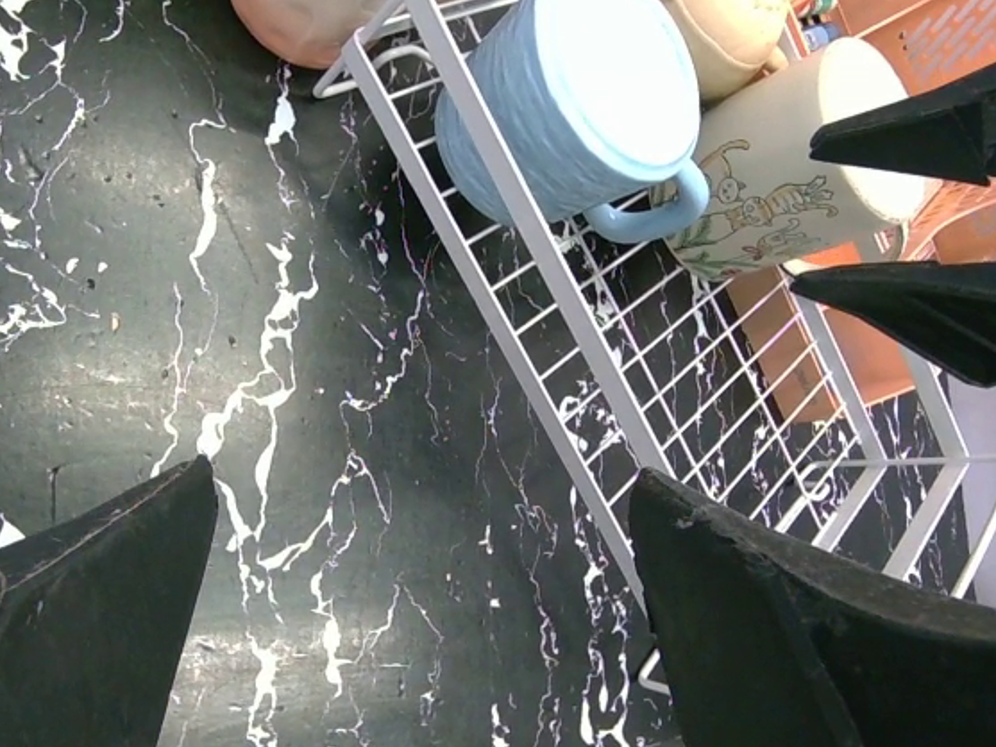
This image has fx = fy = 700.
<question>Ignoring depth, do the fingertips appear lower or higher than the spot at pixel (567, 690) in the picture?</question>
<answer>higher</answer>
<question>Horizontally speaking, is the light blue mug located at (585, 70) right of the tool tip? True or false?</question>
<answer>true</answer>
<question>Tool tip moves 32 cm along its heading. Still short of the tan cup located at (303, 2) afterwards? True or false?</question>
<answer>false</answer>
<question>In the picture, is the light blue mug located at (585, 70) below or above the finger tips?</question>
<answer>above</answer>
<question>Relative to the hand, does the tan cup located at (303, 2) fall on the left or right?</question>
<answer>left</answer>
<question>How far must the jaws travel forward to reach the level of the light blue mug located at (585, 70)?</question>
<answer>200 mm</answer>
